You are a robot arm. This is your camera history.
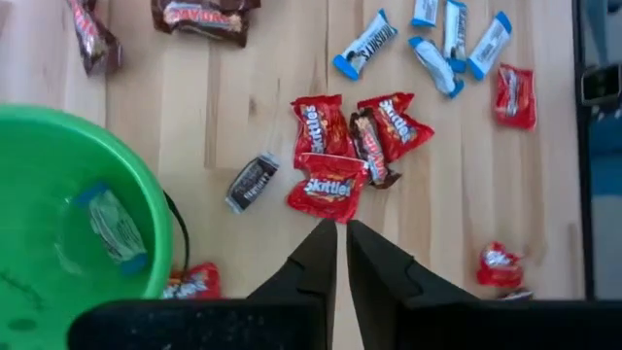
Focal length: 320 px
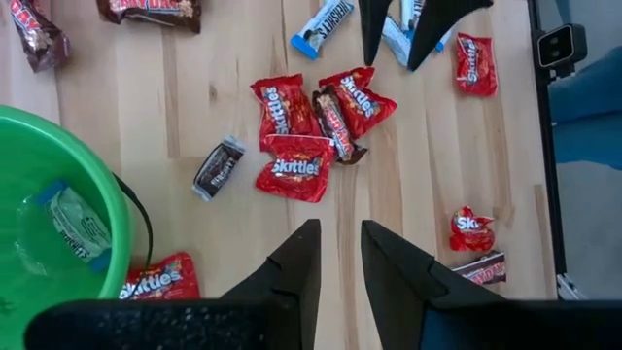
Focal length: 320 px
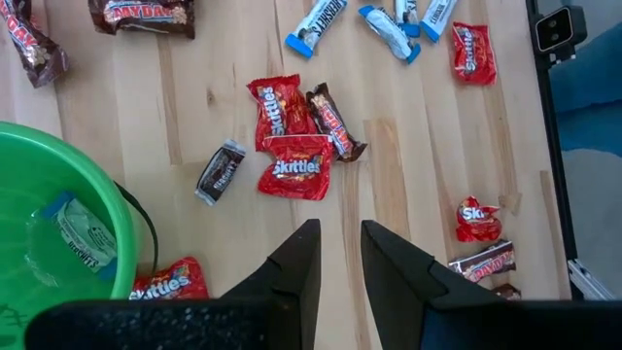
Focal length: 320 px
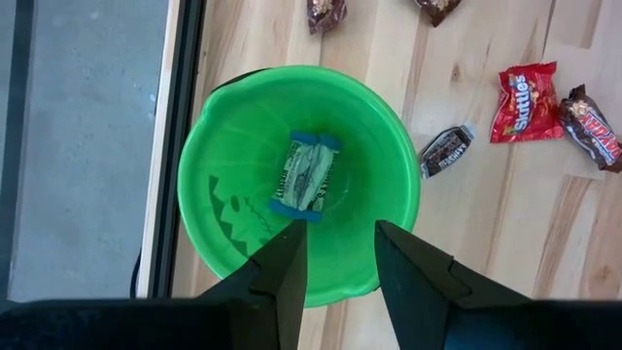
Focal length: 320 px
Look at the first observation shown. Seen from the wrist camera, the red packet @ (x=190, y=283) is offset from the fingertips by 13.2 centimeters to the left.
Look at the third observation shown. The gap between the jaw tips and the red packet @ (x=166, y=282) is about 26.5 centimeters.
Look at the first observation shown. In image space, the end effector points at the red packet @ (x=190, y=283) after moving down.
